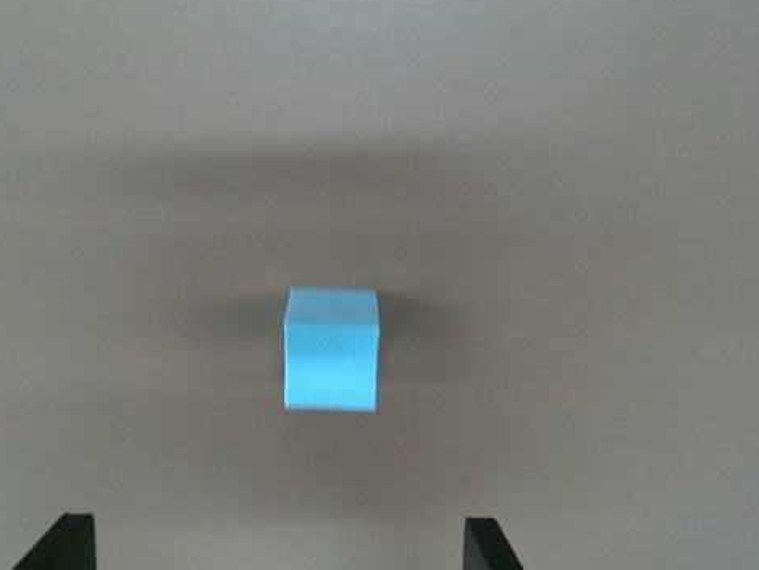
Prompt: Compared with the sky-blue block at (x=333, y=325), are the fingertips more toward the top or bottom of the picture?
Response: Bottom

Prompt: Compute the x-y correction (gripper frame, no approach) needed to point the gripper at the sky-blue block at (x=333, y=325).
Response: 17 millimetres right / 23 millimetres up

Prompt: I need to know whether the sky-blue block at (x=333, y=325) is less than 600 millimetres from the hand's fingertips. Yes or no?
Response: Yes

